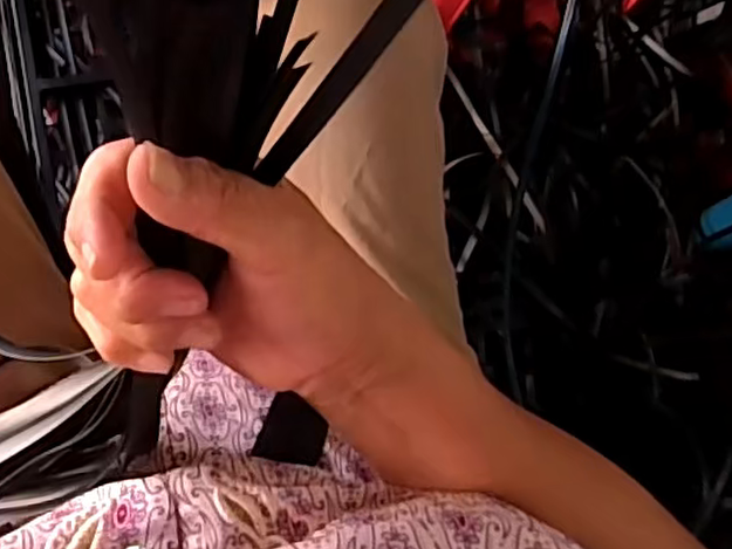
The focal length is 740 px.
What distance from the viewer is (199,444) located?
1.099 ft

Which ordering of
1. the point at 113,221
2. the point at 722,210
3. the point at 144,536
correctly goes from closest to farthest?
the point at 113,221
the point at 144,536
the point at 722,210

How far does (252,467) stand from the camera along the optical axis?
11.92 inches

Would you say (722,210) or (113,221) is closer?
(113,221)

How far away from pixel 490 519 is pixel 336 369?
0.071 metres

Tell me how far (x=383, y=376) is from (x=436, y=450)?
40 mm

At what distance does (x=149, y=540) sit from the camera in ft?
0.859

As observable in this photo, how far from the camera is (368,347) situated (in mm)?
274

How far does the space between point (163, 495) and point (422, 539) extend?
0.305ft

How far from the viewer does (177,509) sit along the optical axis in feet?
0.893

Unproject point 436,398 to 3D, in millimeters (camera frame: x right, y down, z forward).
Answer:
(25, 46, 296)

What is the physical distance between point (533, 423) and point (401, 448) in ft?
0.195

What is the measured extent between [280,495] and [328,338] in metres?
0.067

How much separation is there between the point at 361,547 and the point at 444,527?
0.032m

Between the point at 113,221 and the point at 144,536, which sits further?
the point at 144,536

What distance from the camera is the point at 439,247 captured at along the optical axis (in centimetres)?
47.9

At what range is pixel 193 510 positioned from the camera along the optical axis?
0.893 feet

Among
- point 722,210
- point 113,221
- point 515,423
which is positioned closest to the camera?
point 113,221

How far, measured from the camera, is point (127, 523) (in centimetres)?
26.4

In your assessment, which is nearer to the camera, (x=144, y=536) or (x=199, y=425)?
(x=144, y=536)

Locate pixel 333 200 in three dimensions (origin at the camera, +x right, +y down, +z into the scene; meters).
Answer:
(-0.020, -0.043, 0.426)

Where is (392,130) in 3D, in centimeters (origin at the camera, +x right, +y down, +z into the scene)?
(1.6, -9.0, 45.5)

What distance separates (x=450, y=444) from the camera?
0.987 ft
